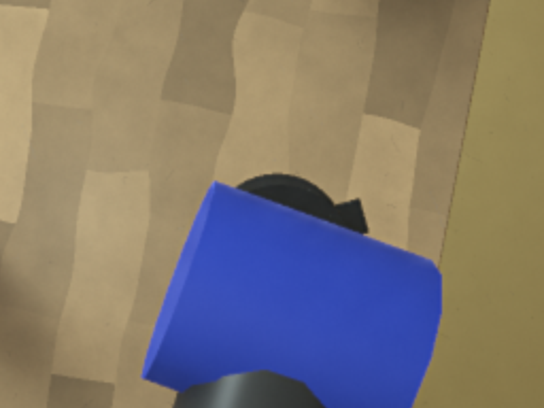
In camera coordinates, the point at (x=326, y=398) has a depth of 36.5 cm.
In camera coordinates, the point at (x=185, y=196) has a depth of 84.3 cm.
In camera coordinates, the point at (x=336, y=334) has a depth of 36.0 cm.
In camera coordinates, the point at (x=256, y=285) has a depth of 35.7 cm.
In camera coordinates, the point at (x=355, y=154) has a depth of 86.0 cm.
In camera coordinates, the point at (x=413, y=139) has a depth of 86.6 cm.
The camera sees the point at (x=364, y=103) at a depth of 86.0 cm.
